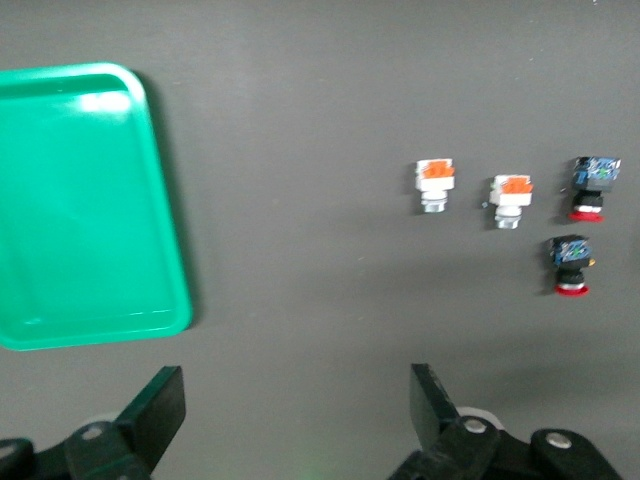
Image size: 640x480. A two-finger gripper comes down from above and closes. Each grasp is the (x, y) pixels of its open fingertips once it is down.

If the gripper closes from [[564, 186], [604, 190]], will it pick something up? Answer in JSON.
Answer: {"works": true}

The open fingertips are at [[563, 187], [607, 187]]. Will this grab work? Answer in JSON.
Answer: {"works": true}

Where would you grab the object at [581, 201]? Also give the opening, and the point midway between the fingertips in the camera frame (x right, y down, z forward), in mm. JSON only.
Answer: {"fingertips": [[571, 222], [590, 150]], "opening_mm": 90, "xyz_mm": [319, -71, 476]}

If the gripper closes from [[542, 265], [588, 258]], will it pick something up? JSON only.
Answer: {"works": true}

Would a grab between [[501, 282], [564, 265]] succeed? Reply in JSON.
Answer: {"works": false, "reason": "finger_hits_object"}

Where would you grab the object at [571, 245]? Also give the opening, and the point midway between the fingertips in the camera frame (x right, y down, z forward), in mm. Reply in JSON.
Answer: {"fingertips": [[533, 268], [597, 253]], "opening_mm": 84, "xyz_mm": [319, 22, 505]}

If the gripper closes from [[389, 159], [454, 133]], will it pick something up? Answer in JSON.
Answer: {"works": false, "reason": "misses"}

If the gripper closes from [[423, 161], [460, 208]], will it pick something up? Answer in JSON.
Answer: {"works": false, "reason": "finger_hits_object"}

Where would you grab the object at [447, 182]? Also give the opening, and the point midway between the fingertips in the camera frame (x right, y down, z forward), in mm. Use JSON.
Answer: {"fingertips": [[407, 185], [454, 183]], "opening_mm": 59, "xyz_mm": [132, -73, 473]}

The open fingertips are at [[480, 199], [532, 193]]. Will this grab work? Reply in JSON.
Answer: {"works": true}

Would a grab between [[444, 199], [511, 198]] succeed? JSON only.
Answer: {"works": false, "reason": "finger_hits_object"}

